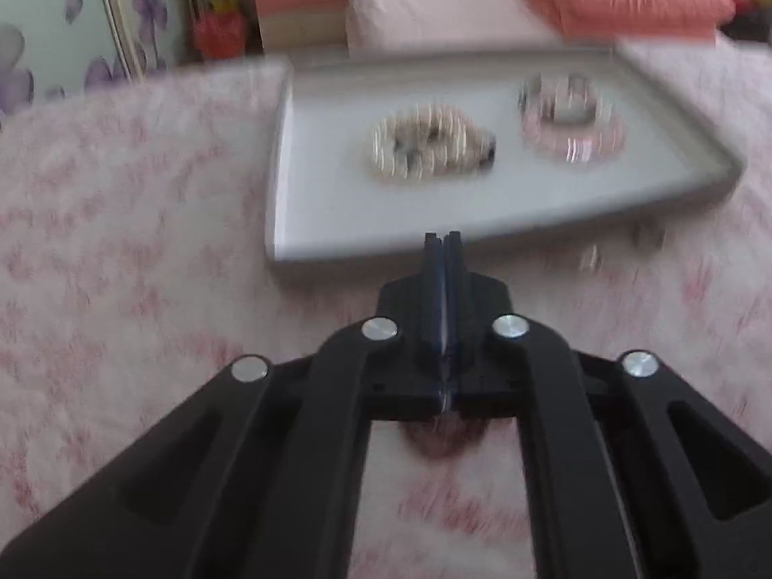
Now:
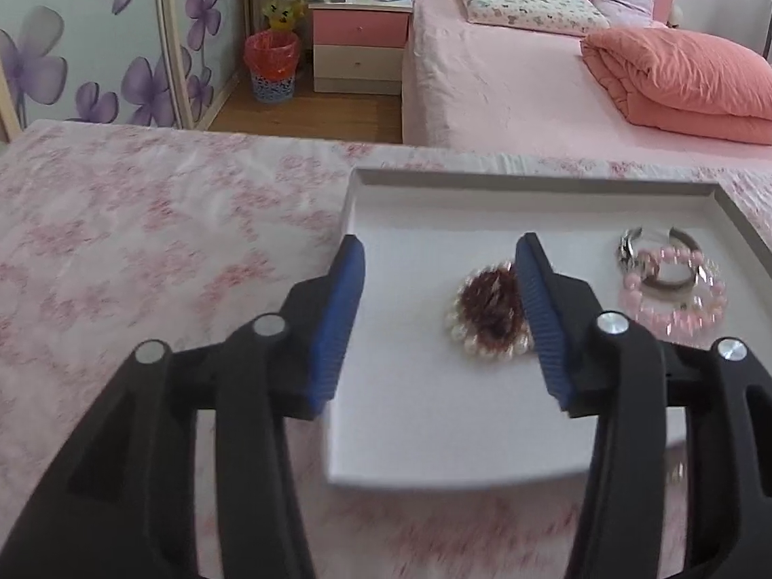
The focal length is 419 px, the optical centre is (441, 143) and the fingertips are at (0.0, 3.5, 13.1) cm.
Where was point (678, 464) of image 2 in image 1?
[586, 257]
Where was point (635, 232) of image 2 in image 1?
[533, 86]
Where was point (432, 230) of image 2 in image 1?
[358, 102]
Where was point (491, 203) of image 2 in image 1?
[407, 77]
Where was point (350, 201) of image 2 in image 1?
[287, 88]
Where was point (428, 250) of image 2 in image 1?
[354, 115]
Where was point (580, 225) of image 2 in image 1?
[485, 87]
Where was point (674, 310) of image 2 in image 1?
[573, 142]
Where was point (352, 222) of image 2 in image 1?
[289, 102]
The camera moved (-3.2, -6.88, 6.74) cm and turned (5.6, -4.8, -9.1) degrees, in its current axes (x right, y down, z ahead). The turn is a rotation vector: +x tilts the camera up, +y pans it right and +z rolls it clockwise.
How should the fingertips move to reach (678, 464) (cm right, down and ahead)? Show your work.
Match in image 1: (586, 257)
Lens distortion: too large to triangulate
Estimated depth ~ 14.1 cm
Right of the camera ~ 12.3 cm
Down from the camera ~ 16.6 cm
Offset = (right, down, depth) - fingertips = (12.3, 16.6, 14.1) - (0.0, 3.5, 13.1) = (12.3, 13.1, 1.0) cm
If I closed now, would that point be between the fingertips? no
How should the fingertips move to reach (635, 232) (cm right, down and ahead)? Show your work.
Match in image 1: (533, 86)
Lens distortion: too large to triangulate
Estimated depth ~ 29.5 cm
Right of the camera ~ 15.1 cm
Down from the camera ~ 6.9 cm
Offset = (right, down, depth) - fingertips = (15.1, 6.9, 29.5) - (0.0, 3.5, 13.1) = (15.1, 3.4, 16.4) cm
If I closed now, would that point be between the fingertips? no
